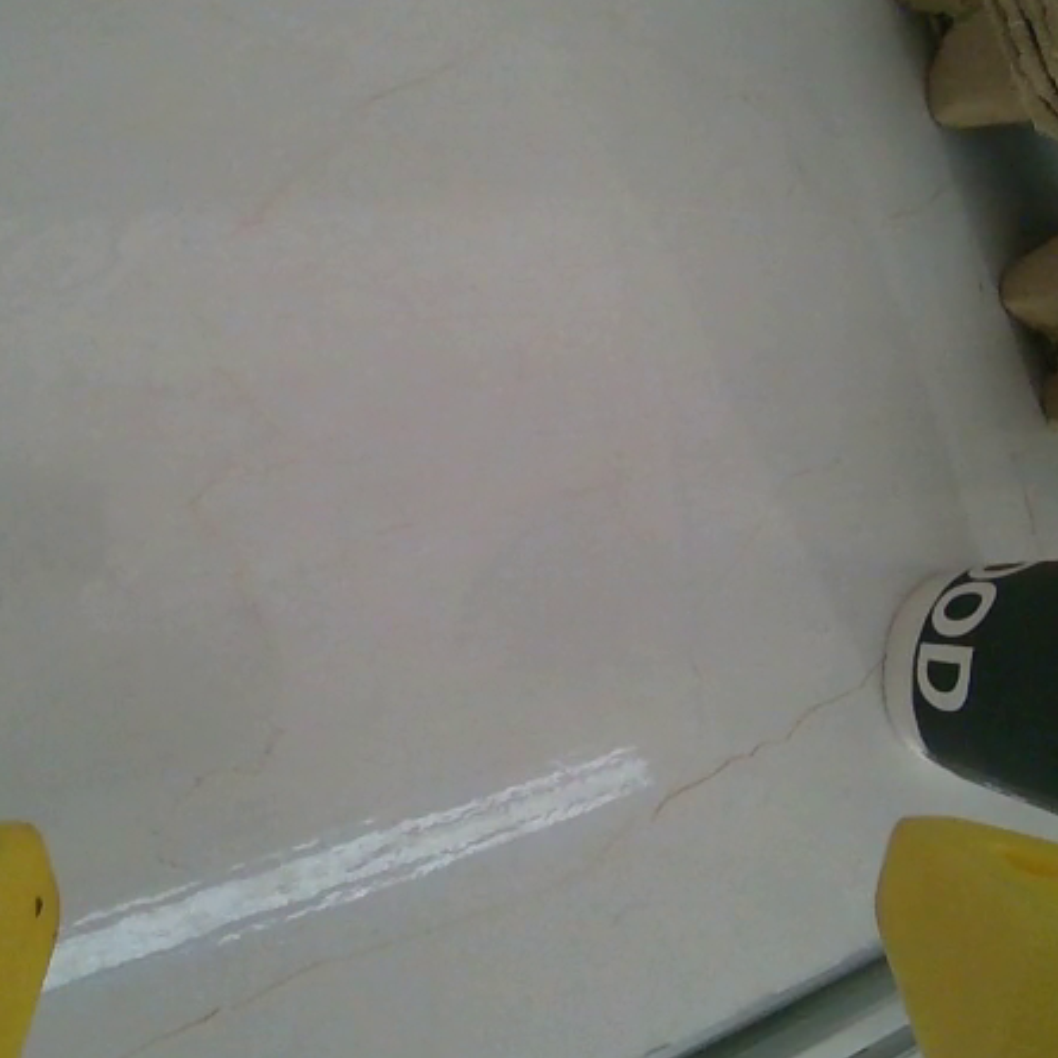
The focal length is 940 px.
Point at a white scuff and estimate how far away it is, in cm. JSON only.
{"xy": [393, 854], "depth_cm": 21.6}
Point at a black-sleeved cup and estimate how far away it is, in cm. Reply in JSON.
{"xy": [1049, 681], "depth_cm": 23.3}
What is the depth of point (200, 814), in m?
0.198
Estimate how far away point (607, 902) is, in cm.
24.0
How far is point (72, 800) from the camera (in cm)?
18.7
